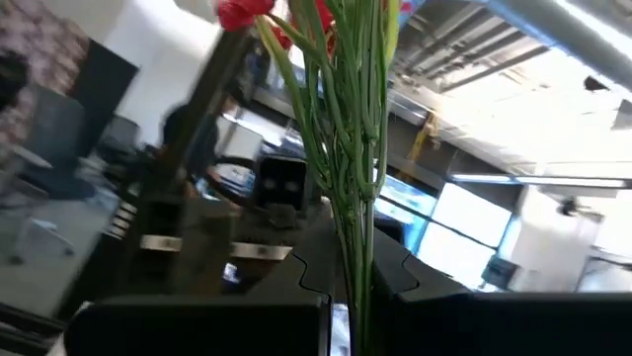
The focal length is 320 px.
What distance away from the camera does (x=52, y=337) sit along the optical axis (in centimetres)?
53.3

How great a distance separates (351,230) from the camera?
0.085 metres

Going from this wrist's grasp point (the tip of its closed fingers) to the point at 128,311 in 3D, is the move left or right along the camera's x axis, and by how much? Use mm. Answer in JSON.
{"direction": "left", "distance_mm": 31}

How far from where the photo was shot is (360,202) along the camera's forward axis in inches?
3.48

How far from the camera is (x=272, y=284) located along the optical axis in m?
0.062

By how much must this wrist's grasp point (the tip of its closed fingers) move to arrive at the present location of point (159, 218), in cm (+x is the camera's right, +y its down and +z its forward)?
(-11.6, 1.1, 11.0)

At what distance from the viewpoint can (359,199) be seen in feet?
0.291

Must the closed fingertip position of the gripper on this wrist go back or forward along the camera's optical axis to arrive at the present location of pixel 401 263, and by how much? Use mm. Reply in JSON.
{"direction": "back", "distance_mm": 40}

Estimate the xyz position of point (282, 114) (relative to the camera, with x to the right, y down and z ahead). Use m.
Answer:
(-0.459, -0.907, 4.784)

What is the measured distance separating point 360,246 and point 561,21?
7.351ft

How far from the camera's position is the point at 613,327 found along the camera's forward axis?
3.5 centimetres

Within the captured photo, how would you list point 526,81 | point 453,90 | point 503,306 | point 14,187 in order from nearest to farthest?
1. point 503,306
2. point 14,187
3. point 526,81
4. point 453,90

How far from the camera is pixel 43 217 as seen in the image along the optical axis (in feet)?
8.863

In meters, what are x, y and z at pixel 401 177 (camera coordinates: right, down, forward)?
(1.334, 0.033, 4.901)

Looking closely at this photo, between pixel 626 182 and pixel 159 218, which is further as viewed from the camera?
pixel 626 182

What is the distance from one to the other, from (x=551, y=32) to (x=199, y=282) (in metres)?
2.245

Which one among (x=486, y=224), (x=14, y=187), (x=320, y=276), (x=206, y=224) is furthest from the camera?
(x=486, y=224)

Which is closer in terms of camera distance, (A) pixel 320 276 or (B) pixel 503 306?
(B) pixel 503 306

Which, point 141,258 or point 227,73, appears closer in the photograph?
point 141,258

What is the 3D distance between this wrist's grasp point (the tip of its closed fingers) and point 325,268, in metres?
0.042

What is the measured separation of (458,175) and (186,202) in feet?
16.953

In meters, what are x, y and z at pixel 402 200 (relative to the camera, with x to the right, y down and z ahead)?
(1.349, 0.378, 4.898)

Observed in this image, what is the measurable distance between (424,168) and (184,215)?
5.020 m

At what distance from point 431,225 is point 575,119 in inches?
93.13

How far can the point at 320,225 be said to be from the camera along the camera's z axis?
3.67 inches

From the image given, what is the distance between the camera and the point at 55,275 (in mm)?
2342

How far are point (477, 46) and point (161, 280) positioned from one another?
333.3 cm
